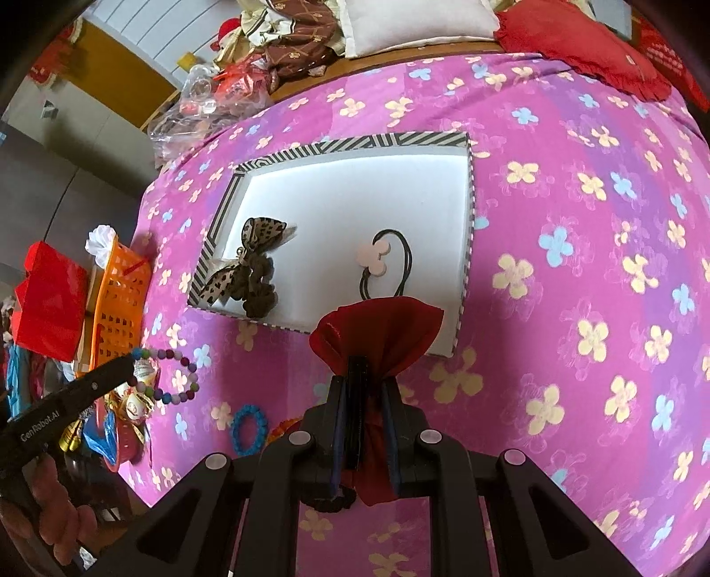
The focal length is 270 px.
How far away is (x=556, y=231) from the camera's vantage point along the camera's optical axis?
204mm

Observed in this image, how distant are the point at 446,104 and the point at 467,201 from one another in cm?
16.0

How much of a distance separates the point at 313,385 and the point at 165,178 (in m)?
0.717

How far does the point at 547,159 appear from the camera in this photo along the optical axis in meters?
0.218

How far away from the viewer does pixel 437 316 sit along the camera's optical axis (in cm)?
11.7

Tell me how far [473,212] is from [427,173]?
3.72 inches

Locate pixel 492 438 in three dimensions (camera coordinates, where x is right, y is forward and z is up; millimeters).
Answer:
(112, 191, -102)

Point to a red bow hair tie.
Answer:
(377, 329)

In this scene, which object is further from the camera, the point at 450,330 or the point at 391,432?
the point at 450,330

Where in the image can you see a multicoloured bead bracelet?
(171, 373)

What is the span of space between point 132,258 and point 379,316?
22.07 inches

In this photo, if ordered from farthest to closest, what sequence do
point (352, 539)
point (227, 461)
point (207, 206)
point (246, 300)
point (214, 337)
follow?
point (207, 206)
point (214, 337)
point (246, 300)
point (352, 539)
point (227, 461)

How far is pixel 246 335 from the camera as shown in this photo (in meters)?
0.309

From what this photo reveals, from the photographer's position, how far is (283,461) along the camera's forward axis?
0.066 metres

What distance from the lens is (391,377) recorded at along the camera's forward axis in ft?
0.380

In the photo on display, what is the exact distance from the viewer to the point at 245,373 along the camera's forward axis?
299 mm

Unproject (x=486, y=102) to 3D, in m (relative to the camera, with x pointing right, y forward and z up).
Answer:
(0.176, 0.258, 0.290)

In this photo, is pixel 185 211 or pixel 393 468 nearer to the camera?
pixel 393 468

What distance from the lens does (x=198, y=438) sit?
1.017ft
